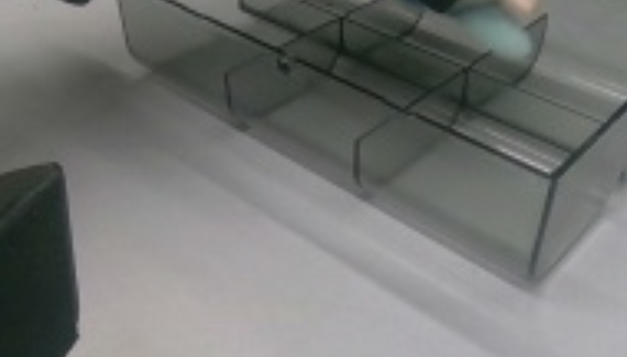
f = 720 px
### How far away does the box at (549, 196) sit from the point where this was shot, in inches? Roughly is fine. Return JSON.
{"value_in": 7}

### how far apart the box at (549, 196) and the spot at (499, 18)
Report lengths in inches. Roughly is fine. Return JSON.
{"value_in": 3}

### depth of the spot at (499, 18)
Report lengths in inches. Roughly is fine. Return JSON.
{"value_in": 9}

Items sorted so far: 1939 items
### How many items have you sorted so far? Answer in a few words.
1939 items

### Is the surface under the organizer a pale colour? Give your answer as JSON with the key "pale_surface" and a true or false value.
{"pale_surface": true}

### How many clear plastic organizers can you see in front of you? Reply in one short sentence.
I can see one clear plastic organizer.

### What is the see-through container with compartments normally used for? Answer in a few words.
Storing and sorting small items

### I'd like the distance from the camera to the surface at (318, 117). Report lengths in inches. Roughly is fine. Return JSON.
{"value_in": 9}

